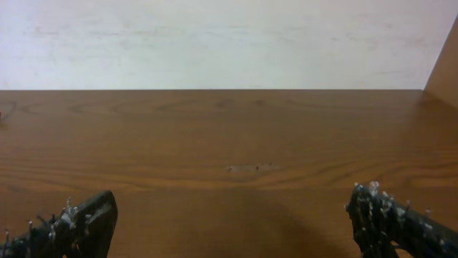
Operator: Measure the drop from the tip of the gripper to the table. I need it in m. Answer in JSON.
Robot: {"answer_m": 0.164}
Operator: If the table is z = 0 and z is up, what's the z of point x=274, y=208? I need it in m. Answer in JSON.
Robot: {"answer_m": 0.000}
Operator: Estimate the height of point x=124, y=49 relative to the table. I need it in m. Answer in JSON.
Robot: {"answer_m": 0.104}
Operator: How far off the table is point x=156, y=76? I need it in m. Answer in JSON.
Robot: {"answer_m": 0.037}
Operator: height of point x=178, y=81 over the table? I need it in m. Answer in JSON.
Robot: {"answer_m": 0.023}
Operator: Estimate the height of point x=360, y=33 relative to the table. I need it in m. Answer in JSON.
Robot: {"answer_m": 0.143}
